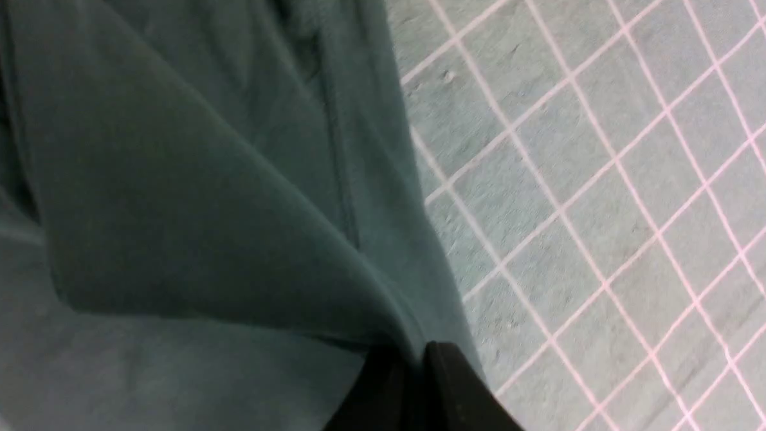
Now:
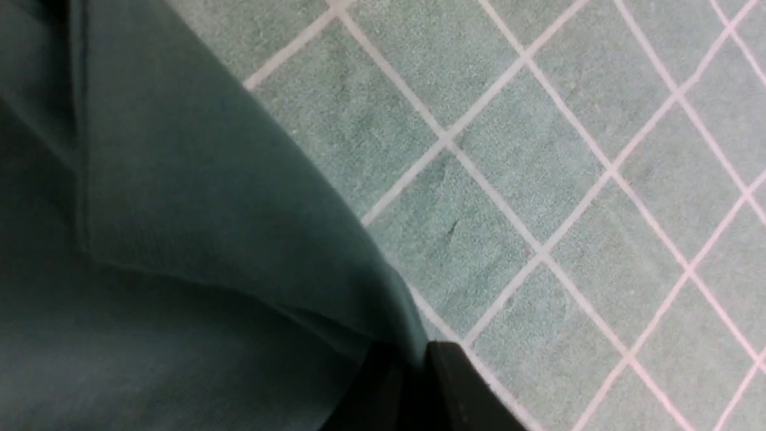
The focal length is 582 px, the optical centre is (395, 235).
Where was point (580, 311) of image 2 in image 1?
[588, 119]
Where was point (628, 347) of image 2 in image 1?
[616, 150]
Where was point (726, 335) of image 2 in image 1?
[685, 158]
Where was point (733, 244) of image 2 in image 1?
[699, 96]
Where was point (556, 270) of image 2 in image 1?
[576, 89]
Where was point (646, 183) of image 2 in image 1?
[643, 42]
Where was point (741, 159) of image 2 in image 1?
[713, 38]
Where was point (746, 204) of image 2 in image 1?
[712, 70]
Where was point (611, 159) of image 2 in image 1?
[622, 21]
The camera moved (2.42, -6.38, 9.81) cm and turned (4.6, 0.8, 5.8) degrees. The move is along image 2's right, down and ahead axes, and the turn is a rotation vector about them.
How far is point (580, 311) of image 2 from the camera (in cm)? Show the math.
Same point in image 1: (588, 119)
Lens distortion: small
Corrected for the turn = (588, 119) rotated by (-4.6, -0.8, -5.8) degrees = (566, 149)
Shift in y = 149 - 311 = -162 px
Pixels from centre = 149 - 235 = -86 px
Depth = (focal length * move down - pixels from centre * move ahead) / shift = (582 * (-6.38) - (-86) * 9.81) / (-162) = (-3713.16 - (-843.66)) / (-162) = -2869.5 / (-162) = 17.7 cm
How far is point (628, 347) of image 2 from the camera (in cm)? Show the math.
Same point in image 1: (616, 150)
Lens distortion: small
Corrected for the turn = (616, 150) rotated by (-4.6, -0.8, -5.8) degrees = (597, 176)
Shift in y = 176 - 347 = -171 px
Pixels from centre = 176 - 235 = -59 px
Depth = (focal length * move down - pixels from centre * move ahead) / shift = (582 * (-6.38) - (-59) * 9.81) / (-171) = (-3713.16 - (-578.79)) / (-171) = -3134.37 / (-171) = 18.3 cm
